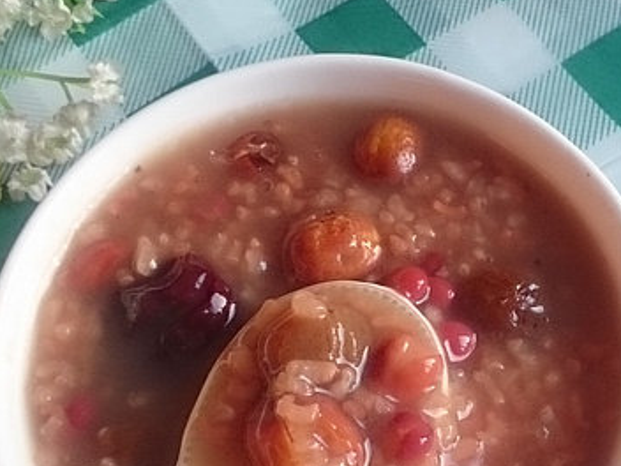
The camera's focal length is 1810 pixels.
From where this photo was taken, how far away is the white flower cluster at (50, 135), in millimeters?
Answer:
Approximately 364 mm.
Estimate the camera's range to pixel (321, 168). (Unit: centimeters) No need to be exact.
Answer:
Maybe 35 cm.
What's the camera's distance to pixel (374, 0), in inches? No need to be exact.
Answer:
I'd say 16 in.
